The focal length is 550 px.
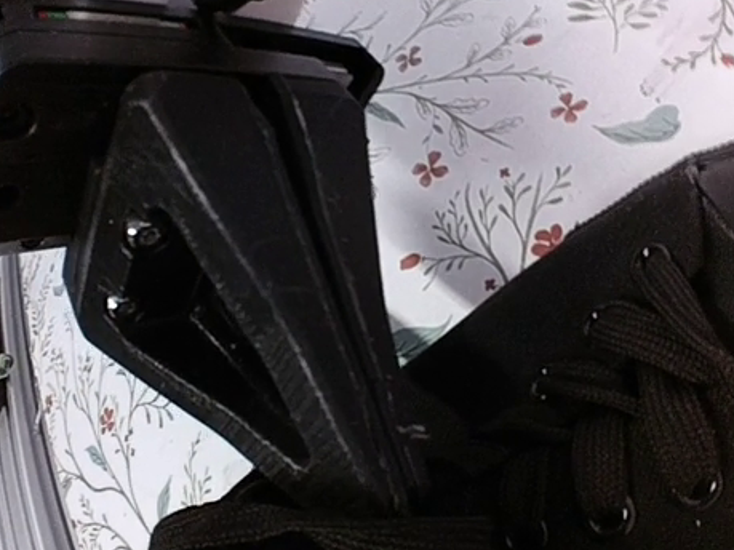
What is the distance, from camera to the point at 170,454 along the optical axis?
0.23 metres

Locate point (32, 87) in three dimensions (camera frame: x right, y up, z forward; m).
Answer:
(-0.050, 0.028, 0.068)

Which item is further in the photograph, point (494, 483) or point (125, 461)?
point (125, 461)

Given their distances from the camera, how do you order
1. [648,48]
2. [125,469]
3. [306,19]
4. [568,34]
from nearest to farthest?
1. [648,48]
2. [568,34]
3. [125,469]
4. [306,19]

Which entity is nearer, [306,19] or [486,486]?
[486,486]

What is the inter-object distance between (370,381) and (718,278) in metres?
0.07

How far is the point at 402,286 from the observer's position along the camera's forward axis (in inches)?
7.25

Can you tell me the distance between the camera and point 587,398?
0.09 meters

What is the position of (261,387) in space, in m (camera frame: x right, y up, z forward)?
(-0.021, -0.022, 0.104)

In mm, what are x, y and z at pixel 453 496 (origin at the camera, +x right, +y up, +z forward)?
(15, -40, 91)

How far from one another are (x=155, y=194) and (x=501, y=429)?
0.07 metres

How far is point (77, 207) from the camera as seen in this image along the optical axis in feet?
0.32

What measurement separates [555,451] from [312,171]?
0.06m

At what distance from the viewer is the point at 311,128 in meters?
0.09

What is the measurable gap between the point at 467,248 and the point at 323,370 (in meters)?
0.10

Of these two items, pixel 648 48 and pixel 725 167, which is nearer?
pixel 725 167

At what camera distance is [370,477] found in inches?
3.12

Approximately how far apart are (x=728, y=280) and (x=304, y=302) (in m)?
0.08

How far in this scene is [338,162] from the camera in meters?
0.10

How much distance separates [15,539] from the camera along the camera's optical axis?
0.987 feet

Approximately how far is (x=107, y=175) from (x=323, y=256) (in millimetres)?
40

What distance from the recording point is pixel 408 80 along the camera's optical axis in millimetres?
219

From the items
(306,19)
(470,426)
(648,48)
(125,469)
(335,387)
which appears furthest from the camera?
(306,19)
